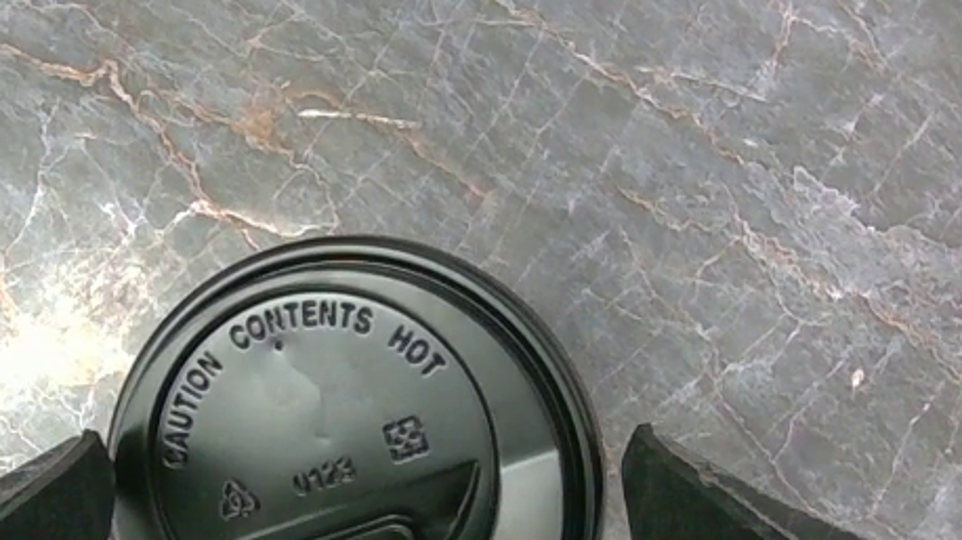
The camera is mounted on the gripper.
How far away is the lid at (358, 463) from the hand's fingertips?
Around 0.2 centimeters to the lid at (358, 463).
